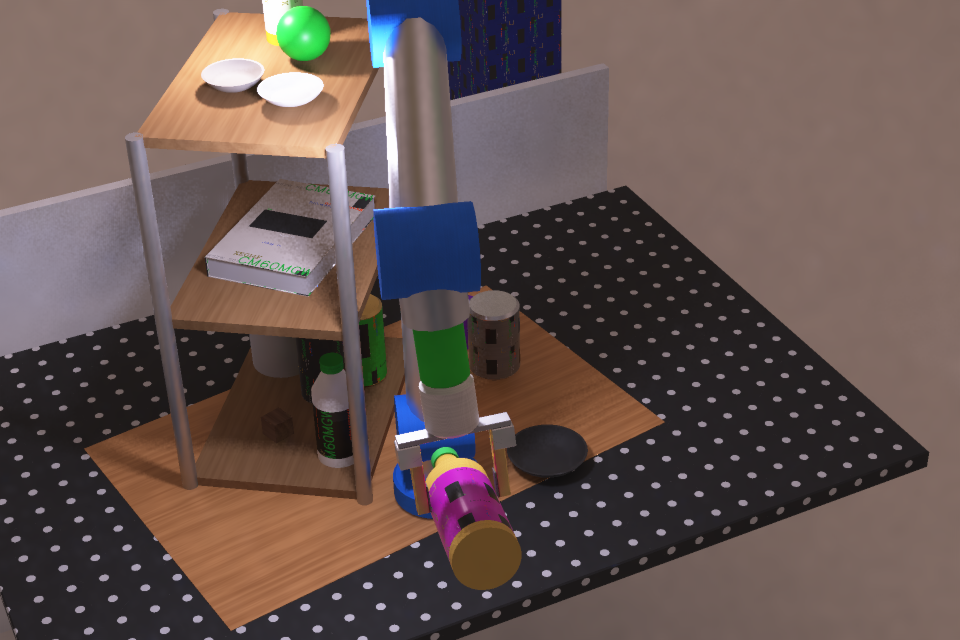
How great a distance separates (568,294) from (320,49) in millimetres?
679

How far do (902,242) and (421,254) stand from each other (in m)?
2.44

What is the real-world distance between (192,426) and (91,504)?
193 millimetres

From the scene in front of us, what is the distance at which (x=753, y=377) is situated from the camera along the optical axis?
2360 millimetres

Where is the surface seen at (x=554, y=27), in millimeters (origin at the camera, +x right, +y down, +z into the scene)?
(159, -625, 3553)

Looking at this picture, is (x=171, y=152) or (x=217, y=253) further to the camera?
(x=171, y=152)

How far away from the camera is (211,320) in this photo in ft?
6.69

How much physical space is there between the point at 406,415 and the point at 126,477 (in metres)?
0.41

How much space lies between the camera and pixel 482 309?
2.32 metres

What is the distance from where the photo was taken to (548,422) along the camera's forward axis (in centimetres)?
228.6

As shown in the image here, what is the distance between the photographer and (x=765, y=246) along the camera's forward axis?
3.77 meters

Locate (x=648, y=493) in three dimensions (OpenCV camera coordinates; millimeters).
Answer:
(219, 225, 2159)

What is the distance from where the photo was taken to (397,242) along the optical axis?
60.82 inches

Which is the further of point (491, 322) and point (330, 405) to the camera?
point (491, 322)

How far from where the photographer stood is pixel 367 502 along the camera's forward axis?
2151 millimetres

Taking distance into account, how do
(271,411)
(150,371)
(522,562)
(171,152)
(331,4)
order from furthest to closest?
(331,4) > (171,152) > (150,371) > (271,411) > (522,562)

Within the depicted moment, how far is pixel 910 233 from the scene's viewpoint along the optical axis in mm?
3798
